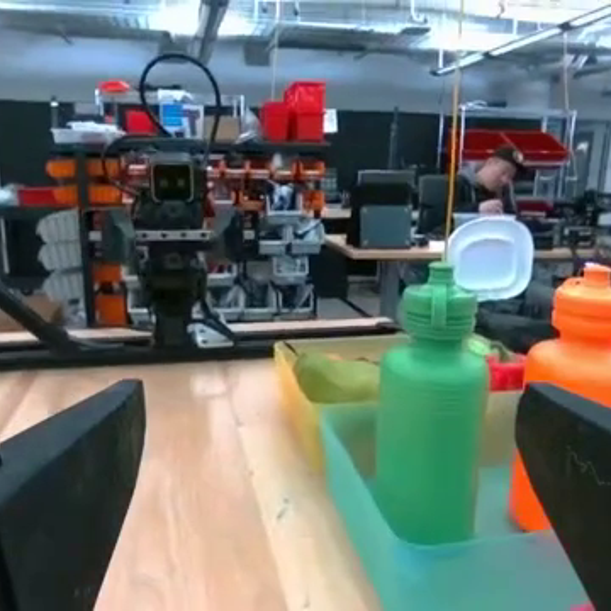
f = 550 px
The orange bottle at column 582, row 362 has a depth from the camera of 0.356 m.
I need to move sideways to line up with the orange bottle at column 582, row 362, and the move is 0.190 m to the right.
Counting only the direction the gripper points, the green bottle at column 435, row 375 is ahead of the jaw tips by 0.211 m.
In the left-right direction, the green bottle at column 435, row 375 is displaced from the claw by 0.089 m to the right.
